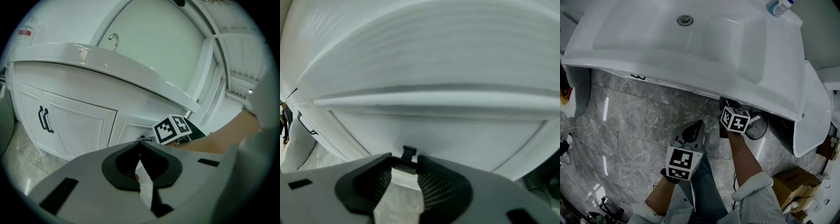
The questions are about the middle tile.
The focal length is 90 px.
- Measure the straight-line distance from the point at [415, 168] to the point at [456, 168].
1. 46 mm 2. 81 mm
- 1. 46 mm
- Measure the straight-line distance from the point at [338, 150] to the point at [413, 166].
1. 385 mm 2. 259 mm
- 1. 385 mm
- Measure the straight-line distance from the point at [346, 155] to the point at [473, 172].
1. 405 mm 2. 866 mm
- 1. 405 mm
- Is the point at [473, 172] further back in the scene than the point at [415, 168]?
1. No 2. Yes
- 1. No
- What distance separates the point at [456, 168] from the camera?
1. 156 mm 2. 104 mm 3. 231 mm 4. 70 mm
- 4. 70 mm
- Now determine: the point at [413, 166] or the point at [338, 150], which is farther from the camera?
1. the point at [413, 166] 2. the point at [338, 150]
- 2. the point at [338, 150]
